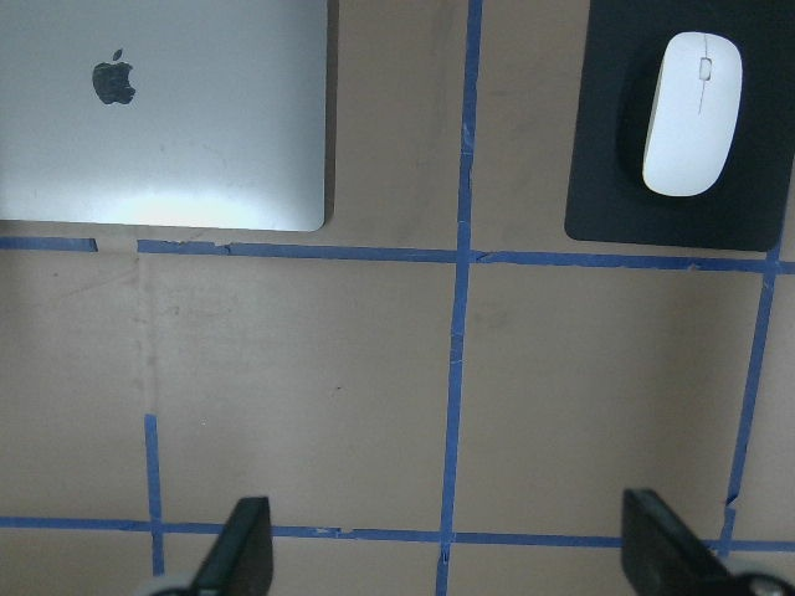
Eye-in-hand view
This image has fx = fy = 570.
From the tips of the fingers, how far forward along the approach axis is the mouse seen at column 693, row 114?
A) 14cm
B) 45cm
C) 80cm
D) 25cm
D
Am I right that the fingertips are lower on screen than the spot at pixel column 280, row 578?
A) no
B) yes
A
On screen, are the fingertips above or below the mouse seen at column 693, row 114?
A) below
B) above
A
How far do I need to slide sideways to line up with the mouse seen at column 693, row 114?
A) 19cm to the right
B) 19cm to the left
A
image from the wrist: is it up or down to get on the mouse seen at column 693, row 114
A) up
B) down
A
